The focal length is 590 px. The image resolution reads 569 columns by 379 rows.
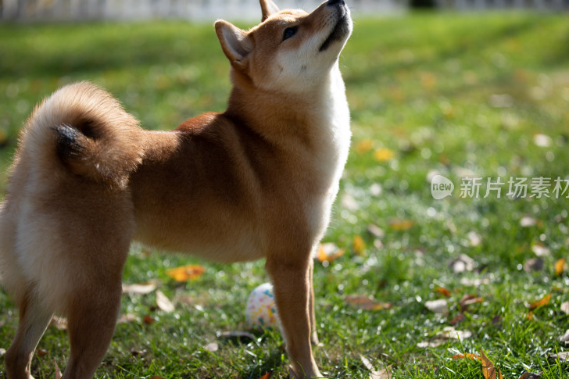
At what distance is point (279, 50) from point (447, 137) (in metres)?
3.81

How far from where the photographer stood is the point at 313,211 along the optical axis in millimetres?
3003

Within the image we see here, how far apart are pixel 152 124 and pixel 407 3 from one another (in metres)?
10.2

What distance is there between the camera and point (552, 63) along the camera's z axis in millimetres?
9370

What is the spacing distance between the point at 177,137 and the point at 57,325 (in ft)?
4.79

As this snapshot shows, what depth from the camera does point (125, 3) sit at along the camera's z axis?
43.2 feet

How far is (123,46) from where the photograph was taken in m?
10.5

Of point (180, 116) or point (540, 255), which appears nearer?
point (540, 255)

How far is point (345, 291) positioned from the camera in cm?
391

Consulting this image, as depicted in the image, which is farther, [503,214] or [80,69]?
[80,69]

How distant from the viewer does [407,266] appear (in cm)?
413

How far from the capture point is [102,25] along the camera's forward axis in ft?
39.5

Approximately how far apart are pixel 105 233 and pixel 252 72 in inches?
46.8

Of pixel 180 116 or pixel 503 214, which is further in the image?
pixel 180 116

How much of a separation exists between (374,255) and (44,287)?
2.53 meters

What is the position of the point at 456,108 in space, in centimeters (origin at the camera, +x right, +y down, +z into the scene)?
(220, -104, 746)

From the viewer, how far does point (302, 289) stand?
2.96 meters

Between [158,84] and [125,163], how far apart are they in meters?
6.16

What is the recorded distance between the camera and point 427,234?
462 centimetres

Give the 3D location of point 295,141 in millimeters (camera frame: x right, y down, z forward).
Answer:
(56, -255, 3083)

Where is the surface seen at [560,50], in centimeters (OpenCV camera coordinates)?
(473, -239, 999)

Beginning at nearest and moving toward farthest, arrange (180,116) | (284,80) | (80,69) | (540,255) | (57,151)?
(57,151) → (284,80) → (540,255) → (180,116) → (80,69)

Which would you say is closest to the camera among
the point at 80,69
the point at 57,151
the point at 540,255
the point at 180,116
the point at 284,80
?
the point at 57,151
